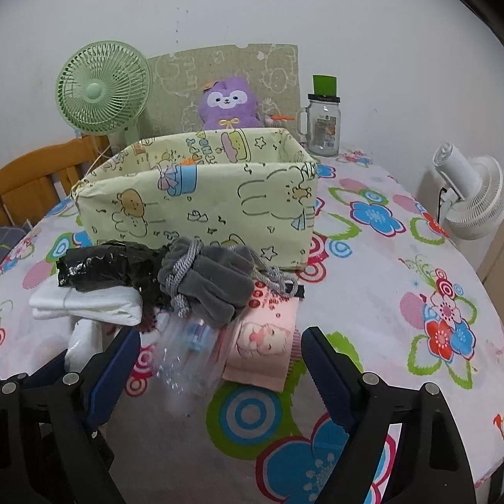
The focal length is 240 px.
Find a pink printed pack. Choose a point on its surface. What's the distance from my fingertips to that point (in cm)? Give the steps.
Where the fingertips would meet: pixel (222, 331), depth ≈ 12.9 cm
Pink printed pack: pixel (265, 349), depth ≈ 14.7 cm
Forward = object depth - fingertip depth = 14.7 - 12.9 = 1.8 cm
Right of the fingertips ≈ 2.8 cm
Down from the fingertips ≈ 1.8 cm
Distance = sqrt(forward^2 + right^2 + down^2) = sqrt(1.8^2 + 2.8^2 + 1.8^2) = 3.8 cm
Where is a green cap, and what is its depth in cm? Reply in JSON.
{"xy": [325, 84], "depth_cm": 34.9}
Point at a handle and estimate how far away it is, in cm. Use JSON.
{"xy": [303, 121], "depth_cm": 46.7}
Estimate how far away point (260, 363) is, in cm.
14.1
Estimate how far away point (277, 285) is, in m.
0.188
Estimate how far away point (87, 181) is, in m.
0.182
